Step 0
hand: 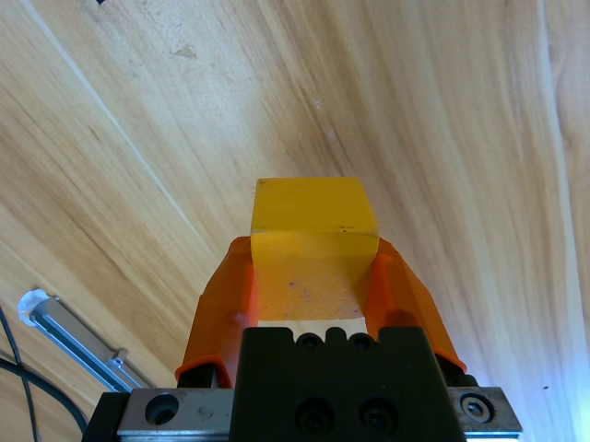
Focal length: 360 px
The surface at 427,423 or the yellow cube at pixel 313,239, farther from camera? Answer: The yellow cube at pixel 313,239.
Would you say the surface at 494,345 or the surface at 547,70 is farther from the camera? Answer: The surface at 494,345 sits farther back.
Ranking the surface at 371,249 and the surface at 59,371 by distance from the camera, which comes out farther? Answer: That would be the surface at 59,371.
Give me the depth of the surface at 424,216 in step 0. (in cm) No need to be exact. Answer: It's 23 cm away.
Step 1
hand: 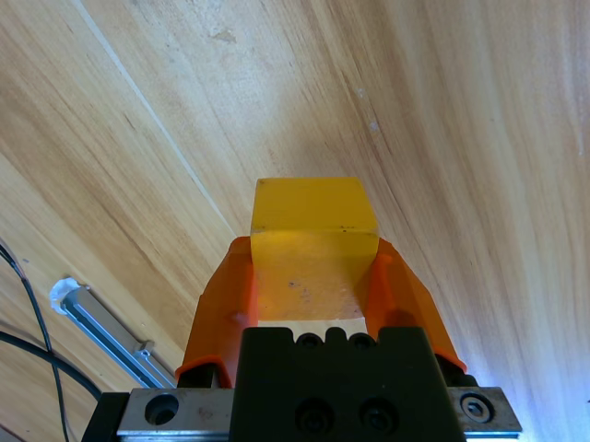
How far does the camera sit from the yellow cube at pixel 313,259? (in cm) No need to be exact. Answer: The yellow cube at pixel 313,259 sits about 12 cm away.
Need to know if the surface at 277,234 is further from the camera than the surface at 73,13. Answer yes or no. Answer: no
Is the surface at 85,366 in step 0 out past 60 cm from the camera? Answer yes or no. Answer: no
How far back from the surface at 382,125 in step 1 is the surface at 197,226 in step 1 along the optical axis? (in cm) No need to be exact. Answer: Approximately 3 cm.
